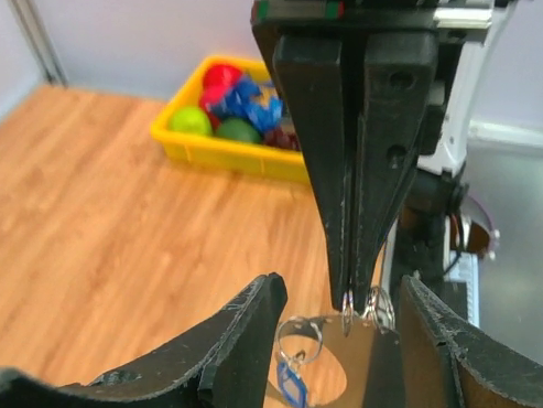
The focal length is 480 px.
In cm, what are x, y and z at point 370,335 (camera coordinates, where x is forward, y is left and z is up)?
(20.6, -4.4, -5.9)

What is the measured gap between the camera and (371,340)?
206 millimetres

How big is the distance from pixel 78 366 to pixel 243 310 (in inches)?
21.22

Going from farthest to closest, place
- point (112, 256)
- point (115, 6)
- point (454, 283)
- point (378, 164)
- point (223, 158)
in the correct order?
point (115, 6)
point (223, 158)
point (112, 256)
point (454, 283)
point (378, 164)

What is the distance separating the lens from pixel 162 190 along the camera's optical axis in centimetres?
77.9

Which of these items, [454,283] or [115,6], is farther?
[115,6]

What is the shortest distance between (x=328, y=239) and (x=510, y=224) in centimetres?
58.9

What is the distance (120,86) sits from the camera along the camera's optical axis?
1.05m

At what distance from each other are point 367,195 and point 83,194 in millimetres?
680

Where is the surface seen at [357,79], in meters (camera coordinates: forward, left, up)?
(0.166, -0.030, 0.043)

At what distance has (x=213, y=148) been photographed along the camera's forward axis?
75.8 cm

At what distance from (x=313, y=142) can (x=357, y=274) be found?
0.199ft

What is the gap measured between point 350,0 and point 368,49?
0.059 feet

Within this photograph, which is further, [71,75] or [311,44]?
[71,75]

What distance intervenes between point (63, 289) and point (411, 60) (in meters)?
0.62

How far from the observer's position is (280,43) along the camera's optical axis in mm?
155

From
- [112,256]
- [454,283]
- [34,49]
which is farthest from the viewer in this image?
[34,49]

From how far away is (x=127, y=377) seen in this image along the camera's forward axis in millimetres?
74

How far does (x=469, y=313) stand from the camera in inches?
22.72

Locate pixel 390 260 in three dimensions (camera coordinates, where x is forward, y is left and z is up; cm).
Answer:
(64.4, -16.6, -7.9)

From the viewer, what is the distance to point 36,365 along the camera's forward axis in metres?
0.58

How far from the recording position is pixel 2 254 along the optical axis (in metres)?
0.71
